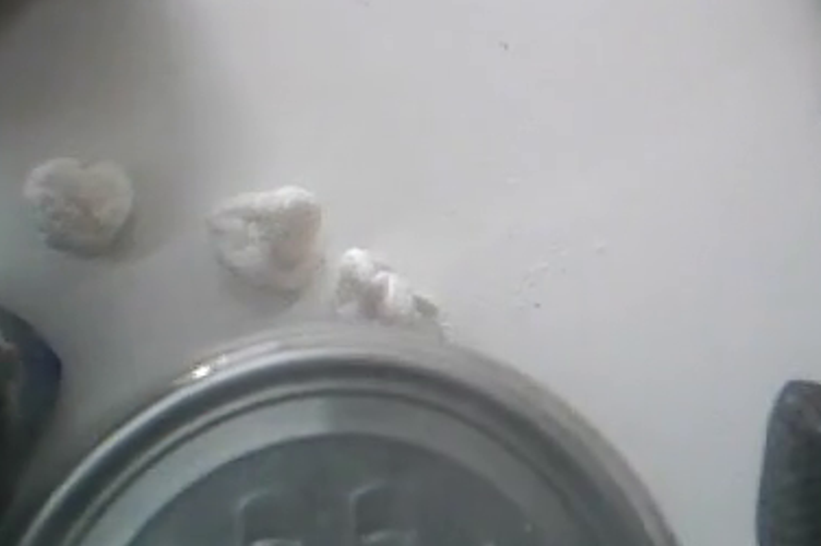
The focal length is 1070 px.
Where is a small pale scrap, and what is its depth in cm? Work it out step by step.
Position in the image: (81, 199)
Edges: (31, 206), (132, 206)
Apparent span = 132 − 31 = 101 px
True span ≈ 2.0 cm
Depth = focal length × true span ÷ apparent span = 1070 × 2.0 ÷ 101 = 21.2 cm
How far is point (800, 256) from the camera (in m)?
0.24
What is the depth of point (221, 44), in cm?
24.1
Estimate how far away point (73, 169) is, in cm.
22.0
